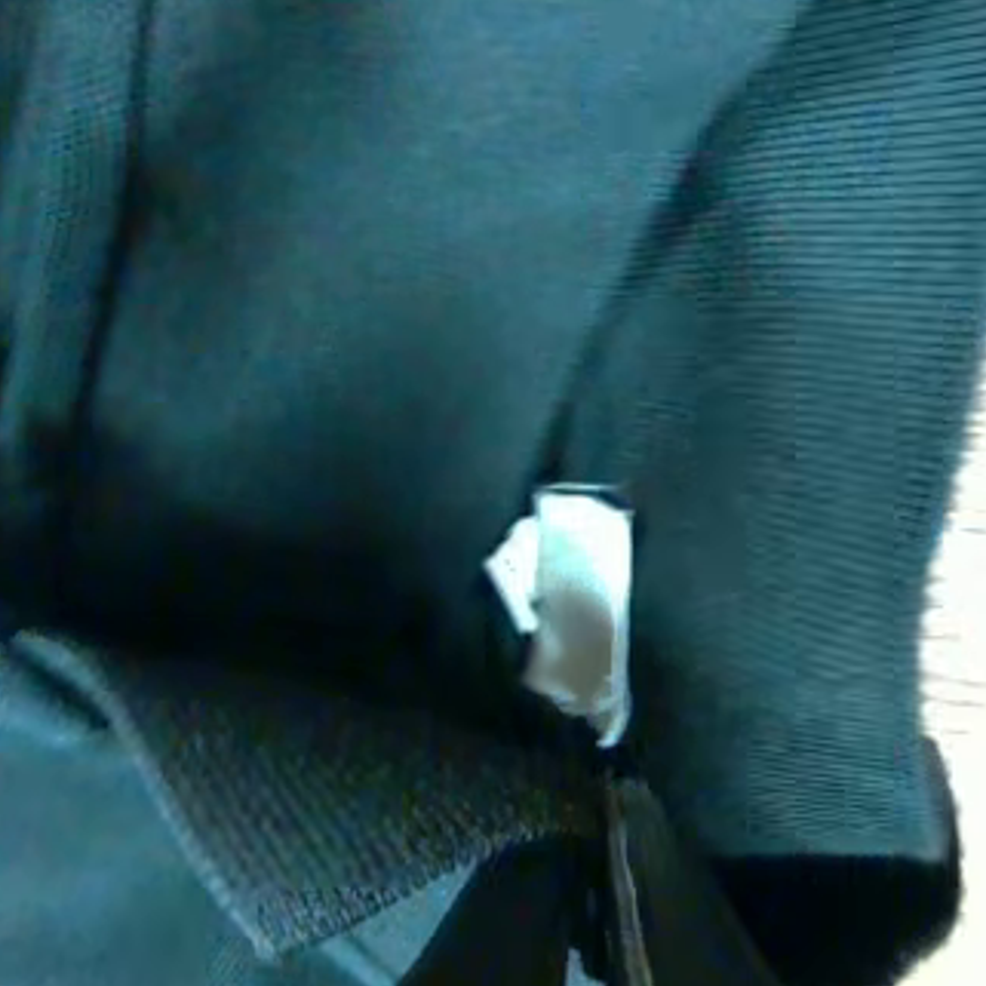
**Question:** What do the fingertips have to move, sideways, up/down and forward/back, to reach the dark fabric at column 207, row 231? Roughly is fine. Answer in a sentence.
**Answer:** Along the gripper's own axes, the dark fabric at column 207, row 231 is offset from the fingertips by 53 mm left, 42 mm up and 65 mm forward.

